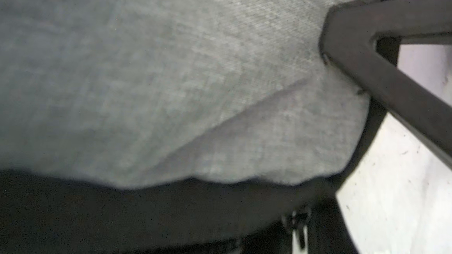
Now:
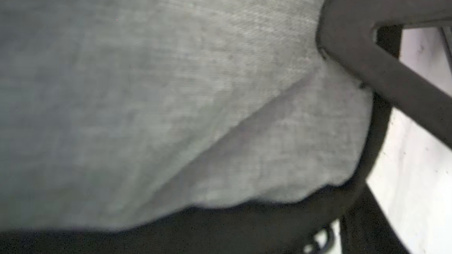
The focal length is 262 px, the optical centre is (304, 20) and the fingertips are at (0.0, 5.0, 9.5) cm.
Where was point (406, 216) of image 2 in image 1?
[429, 250]
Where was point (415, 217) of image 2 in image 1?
[437, 253]
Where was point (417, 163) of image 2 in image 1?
[439, 196]
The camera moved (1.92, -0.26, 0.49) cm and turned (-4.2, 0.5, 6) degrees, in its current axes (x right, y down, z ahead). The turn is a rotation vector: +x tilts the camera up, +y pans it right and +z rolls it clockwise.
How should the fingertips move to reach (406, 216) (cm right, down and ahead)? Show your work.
In image 1: (429, 250)
Lens distortion: small
Without the rotation = (429, 250) rotated by (4.2, -0.5, -6) degrees = (440, 204)
Parallax in x = 440 - 406 = 34 px
Pixels from centre = 440 - 304 = 136 px
Depth = (focal length * move right - pixels from centre * move ahead) / parallax = (262 * 1.92 - 136 * 0.49) / 34 = (503.04 - 66.64) / 34 = 436.4 / 34 = 12.8 cm
Right of the camera: about 5.0 cm
Down from the camera: about 9.0 cm
Offset = (right, down, depth) - fingertips = (5.0, 9.0, 12.8) - (0.0, 5.0, 9.5) = (5.0, 4.0, 3.3) cm
Is that point where the fingertips would close? no
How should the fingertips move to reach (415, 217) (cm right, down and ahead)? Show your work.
In image 1: (437, 253)
Lens distortion: small
Without the rotation = (437, 253) rotated by (4.2, -0.5, -6) degrees = (448, 206)
Parallax in x = 448 - 415 = 33 px
Pixels from centre = 448 - 304 = 144 px
Depth = (focal length * move right - pixels from centre * move ahead) / parallax = (262 * 1.92 - 144 * 0.49) / 33 = (503.04 - 70.56) / 33 = 432.48 / 33 = 13.1 cm
Right of the camera: about 5.6 cm
Down from the camera: about 9.3 cm
Offset = (right, down, depth) - fingertips = (5.6, 9.3, 13.1) - (0.0, 5.0, 9.5) = (5.6, 4.3, 3.6) cm
Is that point where the fingertips would close? no
